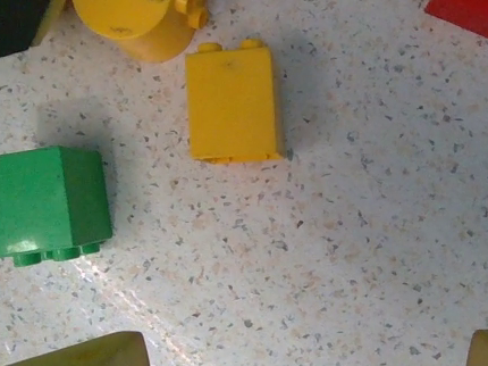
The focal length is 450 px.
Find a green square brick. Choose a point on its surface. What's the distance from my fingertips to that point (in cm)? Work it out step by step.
Where the fingertips would meet: pixel (306, 354), depth ≈ 9.3 cm
Green square brick: pixel (47, 207), depth ≈ 16.4 cm
Ahead = object depth − fingertip depth = 16.4 − 9.3 = 7.1 cm
Right of the fingertips ≈ -9.5 cm
Down from the fingertips ≈ -2.8 cm
Distance = √(ahead² + right² + down²) = √(7.1² + (-9.5)² + (-2.8)²) = 12.2 cm
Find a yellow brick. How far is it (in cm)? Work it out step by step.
Position in the image: (234, 101)
Opposite edges: (189, 104), (278, 99)
Size in pixels = √((278 − 189)² + (104 − 99)²) = 89 px
Real size ≈ 3.2 cm
Depth = focal length × real size / size in pixels = 450 × 3.2 / 89 = 16.2 cm
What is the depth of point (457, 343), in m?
0.185
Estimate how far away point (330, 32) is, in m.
0.188
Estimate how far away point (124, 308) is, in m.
0.194
